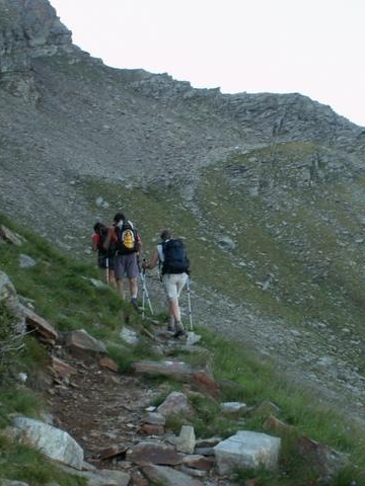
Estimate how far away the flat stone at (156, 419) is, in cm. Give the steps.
Opposite edges: (144, 416), (166, 421)
Real size ~ 29.6 cm
Size in the image = sqrt((166 - 144)**2 + (421 - 416)**2) = 23 px
Focal length ~ 670 px
Depth = focal length * real size / size in the image = 670 * 29.6 / 23 = 862.3 cm
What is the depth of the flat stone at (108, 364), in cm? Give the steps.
Opposite edges: (98, 359), (118, 368)
Real size ~ 36.5 cm
Size in the image = sqrt((118 - 98)**2 + (368 - 359)**2) = 22 px
Depth = focal length * real size / size in the image = 670 * 36.5 / 22 = 1111.6 cm
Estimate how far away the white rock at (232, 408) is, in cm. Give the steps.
Opposite edges: (220, 407), (247, 406)
Real size ~ 40.6 cm
Size in the image = sqrt((247 - 220)**2 + (407 - 406)**2) = 27 px
Depth = focal length * real size / size in the image = 670 * 40.6 / 27 = 1007.5 cm
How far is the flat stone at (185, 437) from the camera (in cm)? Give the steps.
Opposite edges: (185, 425), (185, 453)
Real size ~ 36.1 cm
Size in the image = 453 - 425 = 28 px
Depth = focal length * real size / size in the image = 670 * 36.1 / 28 = 863.8 cm
